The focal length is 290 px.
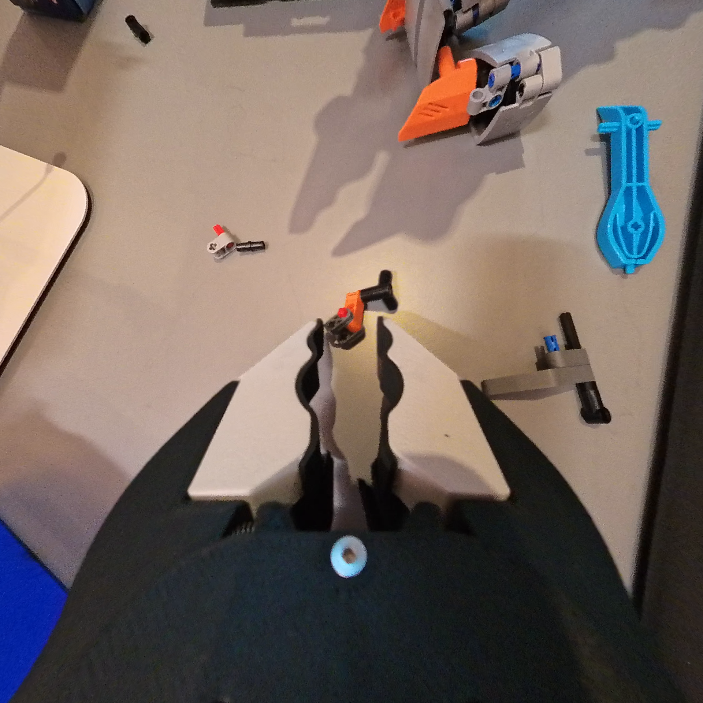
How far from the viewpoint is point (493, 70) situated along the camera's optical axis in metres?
0.13

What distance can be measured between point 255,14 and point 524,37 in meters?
0.18

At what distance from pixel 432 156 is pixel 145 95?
0.20m

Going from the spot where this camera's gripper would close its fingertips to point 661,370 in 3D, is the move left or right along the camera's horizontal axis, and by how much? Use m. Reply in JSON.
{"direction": "right", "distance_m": 0.151}

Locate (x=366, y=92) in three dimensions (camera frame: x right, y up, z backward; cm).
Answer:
(0.9, 16.3, -18.5)

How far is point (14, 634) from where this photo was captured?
0.12 m

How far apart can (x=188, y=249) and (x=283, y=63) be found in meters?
0.14

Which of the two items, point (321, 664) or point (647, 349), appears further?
point (647, 349)

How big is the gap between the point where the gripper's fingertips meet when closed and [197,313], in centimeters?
9.2

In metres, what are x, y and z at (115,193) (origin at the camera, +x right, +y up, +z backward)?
(-0.153, 0.102, -0.191)

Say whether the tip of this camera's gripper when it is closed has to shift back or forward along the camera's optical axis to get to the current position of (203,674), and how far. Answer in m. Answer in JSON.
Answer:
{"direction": "back", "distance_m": 0.114}

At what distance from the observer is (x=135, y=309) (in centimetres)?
17.6

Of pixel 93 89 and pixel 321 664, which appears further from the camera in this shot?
pixel 93 89

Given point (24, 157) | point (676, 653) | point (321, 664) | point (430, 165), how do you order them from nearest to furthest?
point (321, 664) → point (676, 653) → point (430, 165) → point (24, 157)

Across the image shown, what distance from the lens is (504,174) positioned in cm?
16.8

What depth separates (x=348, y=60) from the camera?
0.623 ft

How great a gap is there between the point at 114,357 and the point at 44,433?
58mm

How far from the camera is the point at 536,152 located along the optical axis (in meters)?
0.17

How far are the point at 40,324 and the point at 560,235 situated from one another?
30.8 centimetres

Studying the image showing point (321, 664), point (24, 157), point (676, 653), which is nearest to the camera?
point (321, 664)

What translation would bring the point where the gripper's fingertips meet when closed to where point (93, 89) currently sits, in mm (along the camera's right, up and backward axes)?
(-180, 167, -54)

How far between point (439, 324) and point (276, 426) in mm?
110

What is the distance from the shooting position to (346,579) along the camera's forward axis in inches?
1.84

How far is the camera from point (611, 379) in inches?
5.72

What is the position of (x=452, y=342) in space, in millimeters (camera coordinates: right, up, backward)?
(54, 5, -156)

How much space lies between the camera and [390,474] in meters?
0.07

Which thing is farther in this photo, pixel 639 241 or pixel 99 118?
pixel 99 118
